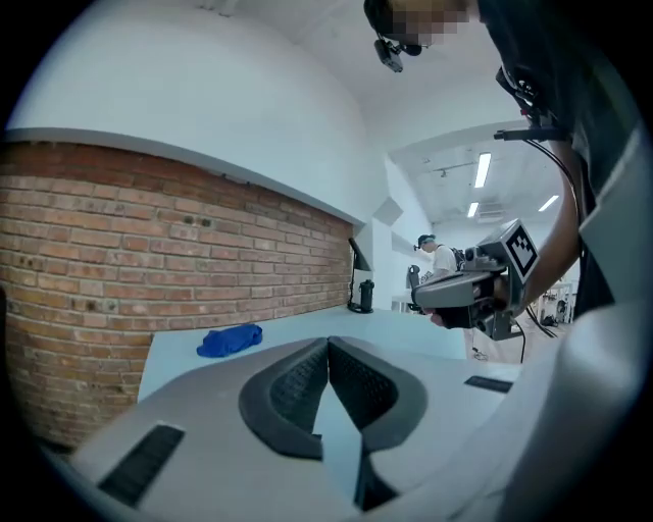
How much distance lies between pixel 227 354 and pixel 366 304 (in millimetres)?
805

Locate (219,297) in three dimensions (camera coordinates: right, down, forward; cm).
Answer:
(-44.4, 15.8, 55.8)

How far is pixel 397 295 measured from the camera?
1780mm

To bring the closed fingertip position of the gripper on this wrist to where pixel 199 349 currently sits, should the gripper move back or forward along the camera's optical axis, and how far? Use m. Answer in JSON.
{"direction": "forward", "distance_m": 0.217}

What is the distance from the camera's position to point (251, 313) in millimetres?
658

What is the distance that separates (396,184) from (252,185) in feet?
4.08

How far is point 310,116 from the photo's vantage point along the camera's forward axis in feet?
2.56

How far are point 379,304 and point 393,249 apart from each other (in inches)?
48.60

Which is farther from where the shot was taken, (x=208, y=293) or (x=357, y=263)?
(x=357, y=263)

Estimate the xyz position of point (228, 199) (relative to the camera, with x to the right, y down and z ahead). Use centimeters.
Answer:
(-43.6, -26.7, 59.0)

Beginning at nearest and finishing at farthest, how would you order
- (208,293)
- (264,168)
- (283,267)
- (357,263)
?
(208,293), (264,168), (283,267), (357,263)

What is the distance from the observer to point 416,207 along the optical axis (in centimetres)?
306.0

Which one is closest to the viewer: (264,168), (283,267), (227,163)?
(227,163)

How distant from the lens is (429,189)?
3.09 m

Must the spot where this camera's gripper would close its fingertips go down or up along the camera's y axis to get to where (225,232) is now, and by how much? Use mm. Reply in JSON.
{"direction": "up", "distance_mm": 167}

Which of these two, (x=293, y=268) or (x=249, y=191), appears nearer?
(x=249, y=191)

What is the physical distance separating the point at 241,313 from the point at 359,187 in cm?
118.1

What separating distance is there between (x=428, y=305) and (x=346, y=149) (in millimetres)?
1278

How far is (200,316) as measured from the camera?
492 mm

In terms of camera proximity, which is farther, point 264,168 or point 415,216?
point 415,216

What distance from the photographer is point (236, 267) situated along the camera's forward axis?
618 millimetres

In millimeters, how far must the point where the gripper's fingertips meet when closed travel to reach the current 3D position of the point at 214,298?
646

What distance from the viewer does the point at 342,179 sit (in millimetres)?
993

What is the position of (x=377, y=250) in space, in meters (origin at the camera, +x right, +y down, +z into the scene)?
(0.414, -0.075, 1.229)

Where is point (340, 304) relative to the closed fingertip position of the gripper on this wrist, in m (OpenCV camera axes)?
(0.097, 0.295, 1.049)

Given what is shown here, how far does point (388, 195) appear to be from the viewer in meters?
1.12

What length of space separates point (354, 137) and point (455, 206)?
434.4 cm
